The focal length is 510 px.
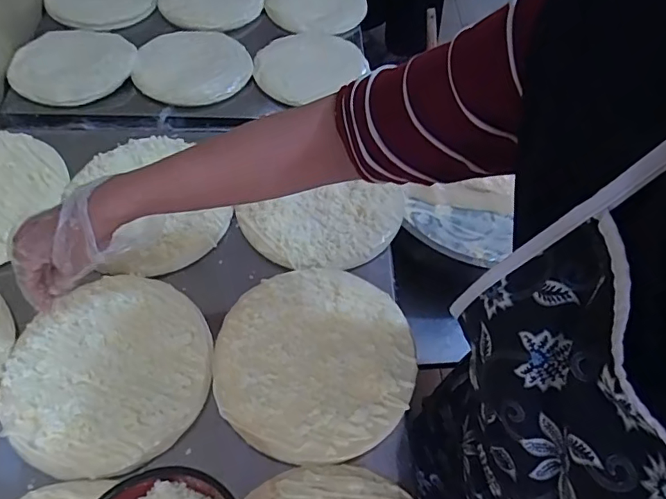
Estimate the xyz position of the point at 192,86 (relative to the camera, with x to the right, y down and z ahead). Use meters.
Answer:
(-0.231, -0.268, 0.839)

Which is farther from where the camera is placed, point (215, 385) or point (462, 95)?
point (215, 385)

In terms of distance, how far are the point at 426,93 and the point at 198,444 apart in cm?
37.8

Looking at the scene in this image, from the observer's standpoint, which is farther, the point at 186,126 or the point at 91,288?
the point at 186,126

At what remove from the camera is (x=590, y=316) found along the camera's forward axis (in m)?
0.244

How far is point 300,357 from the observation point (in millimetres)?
511

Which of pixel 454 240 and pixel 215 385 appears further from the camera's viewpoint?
pixel 454 240

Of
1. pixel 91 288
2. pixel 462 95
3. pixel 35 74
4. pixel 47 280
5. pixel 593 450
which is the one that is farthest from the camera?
pixel 35 74

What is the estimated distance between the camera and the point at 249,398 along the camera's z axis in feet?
1.611

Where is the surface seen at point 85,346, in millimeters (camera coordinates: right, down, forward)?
(-250, 97, 513)

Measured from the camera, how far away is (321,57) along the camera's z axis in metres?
0.908

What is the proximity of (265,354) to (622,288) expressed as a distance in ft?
1.169

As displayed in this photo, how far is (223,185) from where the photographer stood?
0.441 meters

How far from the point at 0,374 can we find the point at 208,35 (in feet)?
2.217

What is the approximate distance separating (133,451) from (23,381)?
132 millimetres

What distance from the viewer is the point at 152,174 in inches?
17.14

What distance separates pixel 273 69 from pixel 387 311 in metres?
0.517

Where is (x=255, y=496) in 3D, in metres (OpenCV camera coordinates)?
(-0.069, 0.219, 0.451)

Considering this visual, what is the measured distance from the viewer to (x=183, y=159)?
44.4 centimetres

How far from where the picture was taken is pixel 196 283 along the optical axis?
0.644 m

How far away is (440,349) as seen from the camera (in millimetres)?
801

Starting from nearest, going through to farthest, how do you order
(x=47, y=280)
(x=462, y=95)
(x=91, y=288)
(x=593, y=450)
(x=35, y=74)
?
(x=593, y=450), (x=462, y=95), (x=47, y=280), (x=91, y=288), (x=35, y=74)

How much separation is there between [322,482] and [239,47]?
2.469 ft
